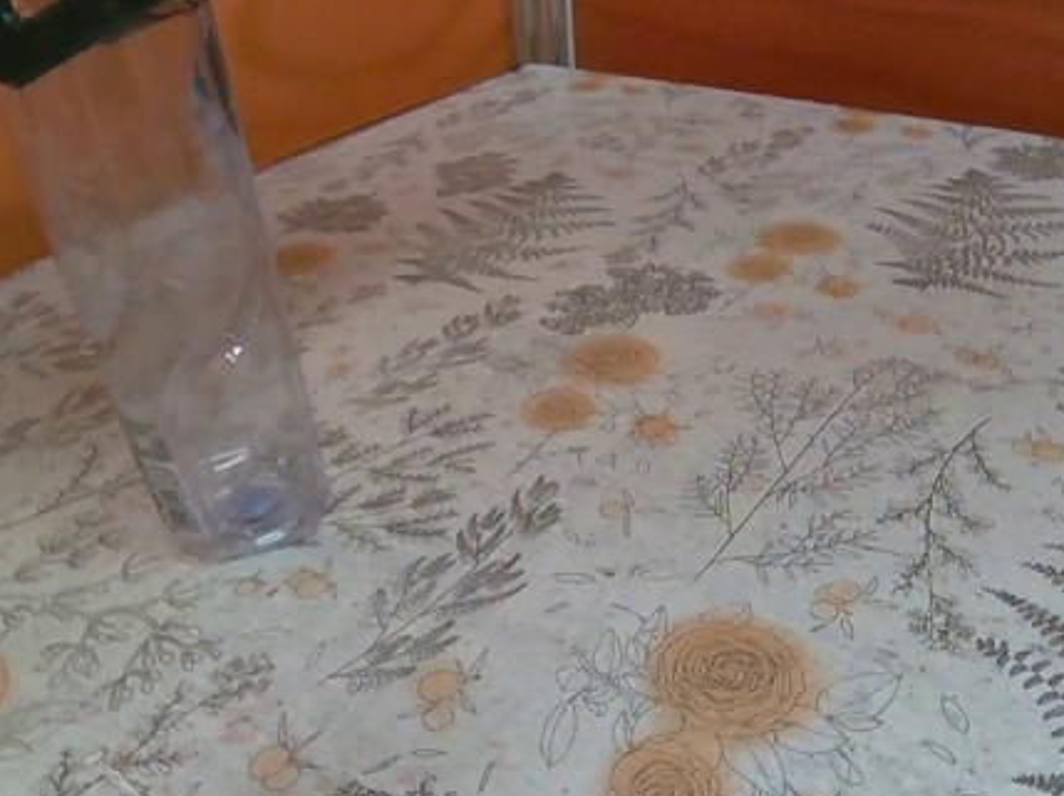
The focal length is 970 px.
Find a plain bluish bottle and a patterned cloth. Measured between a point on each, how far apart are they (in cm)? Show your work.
Plain bluish bottle: at (127, 142), depth: about 23.0 cm
Patterned cloth: at (844, 489), depth: about 31.8 cm
Gap across the image: about 21.2 cm
Depth gap = 31.8 - 23.0 = 8.8 cm
Total distance = sqrt(gap across the image^2 + depth gap^2) = sqrt(21.2^2 + 8.8^2) = 23.0 cm
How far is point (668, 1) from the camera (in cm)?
71.3
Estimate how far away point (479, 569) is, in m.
0.297
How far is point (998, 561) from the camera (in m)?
0.287
